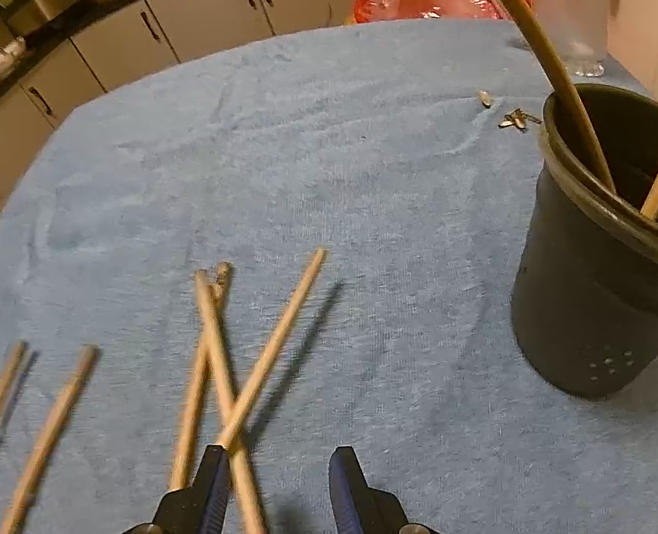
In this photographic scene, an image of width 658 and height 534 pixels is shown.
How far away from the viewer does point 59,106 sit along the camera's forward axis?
1.12 metres

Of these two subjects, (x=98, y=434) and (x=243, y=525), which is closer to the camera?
(x=243, y=525)

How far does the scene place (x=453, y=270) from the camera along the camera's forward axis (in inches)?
7.49

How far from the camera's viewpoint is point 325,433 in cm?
15.4

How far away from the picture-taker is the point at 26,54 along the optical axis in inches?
39.26

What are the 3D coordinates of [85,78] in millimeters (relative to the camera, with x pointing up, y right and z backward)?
(785, -881, -1249)

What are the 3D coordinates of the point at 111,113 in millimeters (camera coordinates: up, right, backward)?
(198, -248, -415)

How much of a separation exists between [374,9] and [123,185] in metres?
0.50

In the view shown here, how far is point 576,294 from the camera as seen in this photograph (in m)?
0.11

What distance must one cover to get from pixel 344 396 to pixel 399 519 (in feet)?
0.28

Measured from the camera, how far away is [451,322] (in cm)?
17.4

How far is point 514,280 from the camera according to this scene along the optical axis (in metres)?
0.18

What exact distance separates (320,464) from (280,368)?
4.8 centimetres

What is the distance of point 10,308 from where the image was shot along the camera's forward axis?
24.7cm

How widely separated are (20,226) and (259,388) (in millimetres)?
329

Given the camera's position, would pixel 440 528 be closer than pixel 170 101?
Yes

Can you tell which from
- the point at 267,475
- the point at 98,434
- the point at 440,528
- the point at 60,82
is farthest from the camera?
the point at 60,82

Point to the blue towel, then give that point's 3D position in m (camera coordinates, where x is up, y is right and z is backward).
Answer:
[402,253], at (0.008, 0.036, -0.202)

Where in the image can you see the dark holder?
(621, 287)
